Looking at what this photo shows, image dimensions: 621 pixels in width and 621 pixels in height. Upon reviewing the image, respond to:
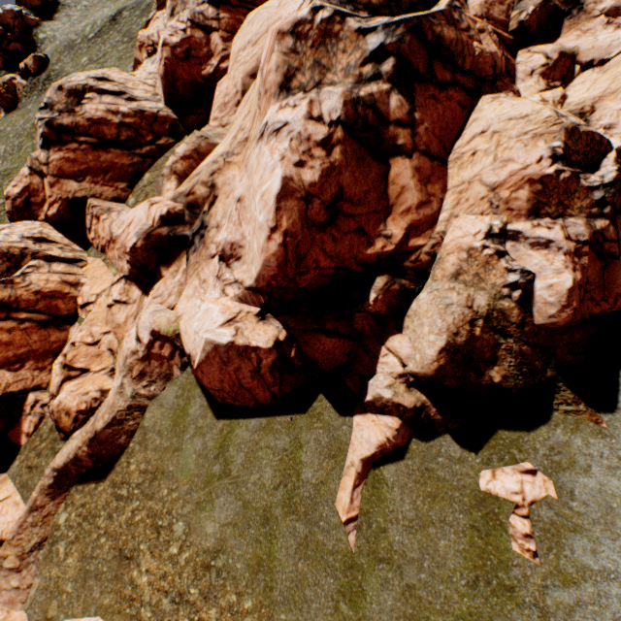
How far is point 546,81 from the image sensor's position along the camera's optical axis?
12.0m

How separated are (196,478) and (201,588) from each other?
349 centimetres

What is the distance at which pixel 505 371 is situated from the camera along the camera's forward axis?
8.61m

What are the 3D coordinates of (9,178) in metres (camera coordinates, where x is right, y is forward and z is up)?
(-39.18, 40.38, 17.22)

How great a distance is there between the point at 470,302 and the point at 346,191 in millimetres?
5294

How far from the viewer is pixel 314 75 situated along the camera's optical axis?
11.4 meters

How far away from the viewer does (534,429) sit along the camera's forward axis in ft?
28.5

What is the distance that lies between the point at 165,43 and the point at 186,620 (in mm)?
35565

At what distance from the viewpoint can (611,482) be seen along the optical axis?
7727mm

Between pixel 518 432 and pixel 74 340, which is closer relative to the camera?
pixel 518 432

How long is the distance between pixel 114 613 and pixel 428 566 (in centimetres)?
1236

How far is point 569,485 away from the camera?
7.98 metres

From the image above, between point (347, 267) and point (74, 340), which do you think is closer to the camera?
point (347, 267)

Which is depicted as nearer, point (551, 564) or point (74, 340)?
point (551, 564)

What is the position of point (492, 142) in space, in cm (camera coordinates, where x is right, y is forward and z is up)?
(552, 942, 511)

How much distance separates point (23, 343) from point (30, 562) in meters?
12.3

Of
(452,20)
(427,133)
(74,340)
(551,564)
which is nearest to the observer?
(551,564)

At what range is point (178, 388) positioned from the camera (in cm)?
1505

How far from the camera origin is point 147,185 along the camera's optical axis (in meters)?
25.3

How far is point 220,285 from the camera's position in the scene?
14.1m

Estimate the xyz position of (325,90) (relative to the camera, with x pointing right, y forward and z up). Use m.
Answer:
(0.53, 10.95, 7.75)

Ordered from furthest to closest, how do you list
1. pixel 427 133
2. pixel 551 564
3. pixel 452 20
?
pixel 452 20 > pixel 427 133 > pixel 551 564

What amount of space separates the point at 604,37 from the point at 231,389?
19448 mm
